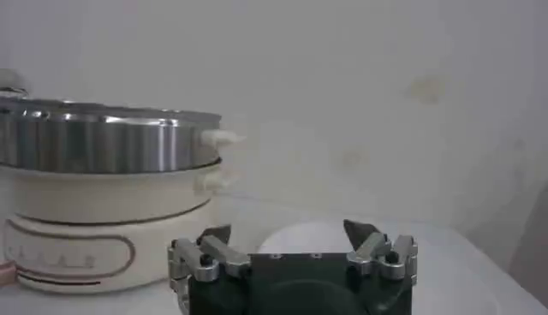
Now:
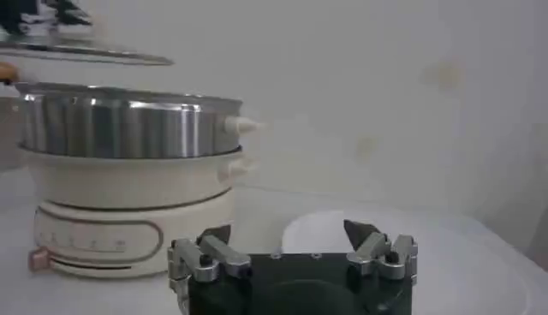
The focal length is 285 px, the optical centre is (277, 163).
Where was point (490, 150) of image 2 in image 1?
[472, 166]
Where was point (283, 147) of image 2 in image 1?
[270, 159]
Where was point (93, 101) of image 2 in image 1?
[67, 116]
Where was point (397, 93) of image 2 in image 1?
[382, 108]
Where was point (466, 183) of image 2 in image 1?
[449, 198]
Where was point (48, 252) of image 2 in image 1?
[16, 267]
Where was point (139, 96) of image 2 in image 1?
[115, 111]
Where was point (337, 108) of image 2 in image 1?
[323, 121]
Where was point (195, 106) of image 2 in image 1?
[173, 121]
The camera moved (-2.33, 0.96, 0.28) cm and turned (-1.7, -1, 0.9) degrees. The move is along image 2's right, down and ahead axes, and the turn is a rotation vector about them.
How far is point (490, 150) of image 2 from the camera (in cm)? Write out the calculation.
Same point in image 1: (472, 166)
Lens distortion: small
With the camera's turn undone = (472, 166) rotated by (1.7, 1, -0.9) degrees = (479, 154)
Shift in x = 479 - 490 = -11 px
Pixels from centre = 479 - 277 = 202 px
Depth = (focal length * move right - pixels from centre * move ahead) / shift = (285 * (-2.33) - 202 * 0.28) / (-11) = (-664.05 - 56.56) / (-11) = -720.61 / (-11) = 65.5 cm
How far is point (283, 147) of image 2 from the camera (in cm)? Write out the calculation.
Same point in image 1: (270, 159)
Lens distortion: small
With the camera's turn undone = (270, 159) rotated by (1.7, 1, -0.9) degrees = (275, 151)
Shift in x = 275 - 283 = -8 px, too small to triangulate
Estimated depth ~ 75.5 cm
